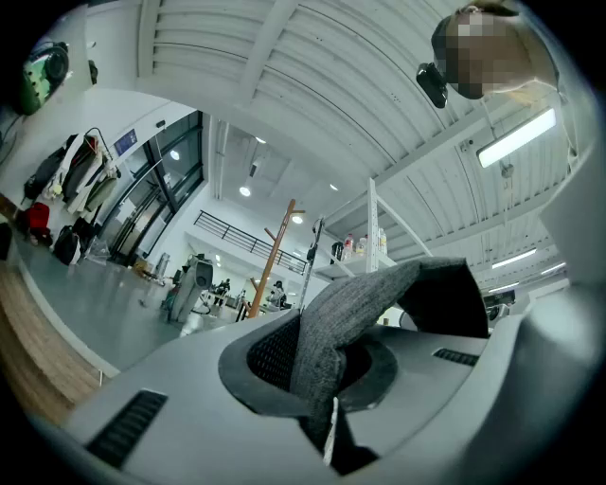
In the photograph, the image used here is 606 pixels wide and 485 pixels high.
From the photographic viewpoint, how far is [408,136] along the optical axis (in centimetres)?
113.1

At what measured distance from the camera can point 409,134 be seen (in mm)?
1101

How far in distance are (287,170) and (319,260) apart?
398.8 centimetres

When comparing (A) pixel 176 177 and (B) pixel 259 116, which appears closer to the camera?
(B) pixel 259 116

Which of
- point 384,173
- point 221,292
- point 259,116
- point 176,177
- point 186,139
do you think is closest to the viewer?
point 259,116

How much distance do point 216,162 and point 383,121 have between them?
528.8cm

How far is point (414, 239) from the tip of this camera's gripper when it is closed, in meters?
1.304

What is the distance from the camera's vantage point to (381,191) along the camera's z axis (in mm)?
1777

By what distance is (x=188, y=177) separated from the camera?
155.27 inches

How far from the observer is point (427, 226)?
81.25 inches

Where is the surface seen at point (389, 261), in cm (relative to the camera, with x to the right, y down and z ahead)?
(44.6, 10.6, 65.6)

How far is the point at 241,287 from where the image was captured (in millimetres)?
5840

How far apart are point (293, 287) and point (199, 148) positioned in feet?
20.779

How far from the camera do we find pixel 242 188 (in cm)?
546.3

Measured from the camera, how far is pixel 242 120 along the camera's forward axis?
4.001ft

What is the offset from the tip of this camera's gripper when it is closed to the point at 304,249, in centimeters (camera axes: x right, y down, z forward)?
(11.9, 35.7, 676.1)

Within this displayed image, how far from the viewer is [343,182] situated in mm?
1652

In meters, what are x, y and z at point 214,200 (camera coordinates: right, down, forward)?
(-4.010, -1.879, 5.857)

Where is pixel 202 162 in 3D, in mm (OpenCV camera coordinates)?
(-3539, -2803, 4104)

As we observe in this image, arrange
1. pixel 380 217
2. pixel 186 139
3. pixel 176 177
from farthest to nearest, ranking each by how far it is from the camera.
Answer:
pixel 176 177
pixel 186 139
pixel 380 217

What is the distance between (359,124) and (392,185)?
0.908 metres

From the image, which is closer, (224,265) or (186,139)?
(186,139)

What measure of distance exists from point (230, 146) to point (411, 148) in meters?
4.911

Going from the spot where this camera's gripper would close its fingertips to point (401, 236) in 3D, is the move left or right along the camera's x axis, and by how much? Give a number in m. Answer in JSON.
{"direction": "right", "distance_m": 0.884}

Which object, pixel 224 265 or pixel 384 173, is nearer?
pixel 384 173

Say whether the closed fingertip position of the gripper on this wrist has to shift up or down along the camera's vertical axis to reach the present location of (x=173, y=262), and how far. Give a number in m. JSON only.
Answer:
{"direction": "down", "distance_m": 0.809}

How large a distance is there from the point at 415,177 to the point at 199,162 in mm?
6050
